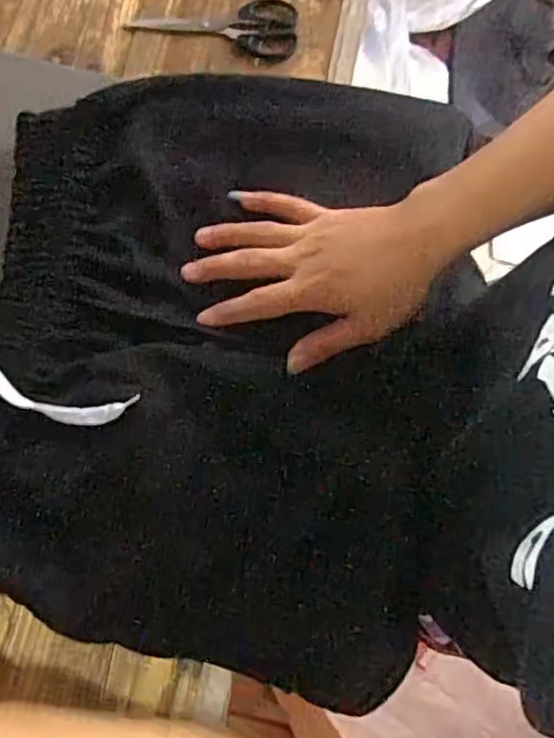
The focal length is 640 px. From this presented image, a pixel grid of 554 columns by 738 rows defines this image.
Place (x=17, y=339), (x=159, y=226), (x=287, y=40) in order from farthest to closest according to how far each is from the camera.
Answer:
(x=287, y=40) > (x=159, y=226) > (x=17, y=339)

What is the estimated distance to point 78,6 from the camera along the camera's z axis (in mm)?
643

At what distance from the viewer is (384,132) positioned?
508 millimetres

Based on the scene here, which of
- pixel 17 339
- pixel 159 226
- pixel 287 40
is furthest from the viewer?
pixel 287 40

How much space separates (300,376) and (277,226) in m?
0.111

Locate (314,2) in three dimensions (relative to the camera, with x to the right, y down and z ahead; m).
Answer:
(0.038, -0.405, 0.693)

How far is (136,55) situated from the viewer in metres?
0.655

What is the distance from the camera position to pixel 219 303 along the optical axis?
45.4 cm

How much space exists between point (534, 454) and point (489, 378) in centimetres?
5.2

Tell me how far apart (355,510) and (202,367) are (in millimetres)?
140

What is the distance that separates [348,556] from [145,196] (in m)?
0.293

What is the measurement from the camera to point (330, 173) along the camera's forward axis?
1.634ft

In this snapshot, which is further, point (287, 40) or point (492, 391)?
point (287, 40)

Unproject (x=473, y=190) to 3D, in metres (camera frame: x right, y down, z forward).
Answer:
(0.117, -0.111, 0.412)

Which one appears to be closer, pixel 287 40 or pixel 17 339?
pixel 17 339

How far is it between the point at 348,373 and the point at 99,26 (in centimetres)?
47.9

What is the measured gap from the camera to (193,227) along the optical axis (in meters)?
0.474

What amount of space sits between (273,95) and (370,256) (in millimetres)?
163

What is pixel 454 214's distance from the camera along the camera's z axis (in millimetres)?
417

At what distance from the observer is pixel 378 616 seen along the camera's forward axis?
448 millimetres

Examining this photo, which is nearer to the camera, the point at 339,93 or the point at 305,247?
the point at 305,247

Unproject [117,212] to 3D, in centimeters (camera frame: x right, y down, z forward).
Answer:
(-12.0, -11.7, 45.6)

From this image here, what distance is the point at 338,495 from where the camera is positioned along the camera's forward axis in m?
0.445
